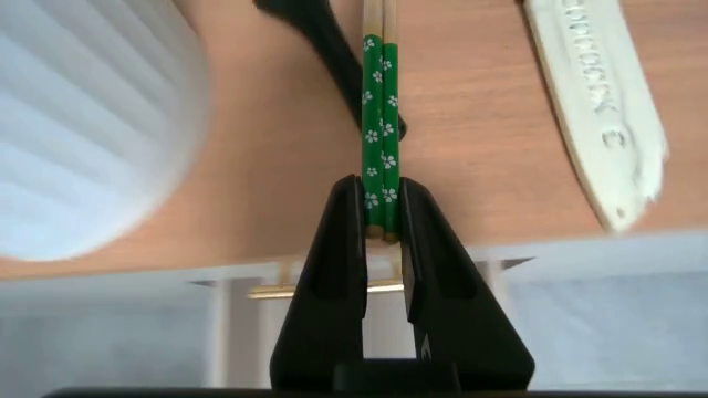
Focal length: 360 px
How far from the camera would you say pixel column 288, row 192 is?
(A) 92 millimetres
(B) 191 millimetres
B
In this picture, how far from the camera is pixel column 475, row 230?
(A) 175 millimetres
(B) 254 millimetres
A
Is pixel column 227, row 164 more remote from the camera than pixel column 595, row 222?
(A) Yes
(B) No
A
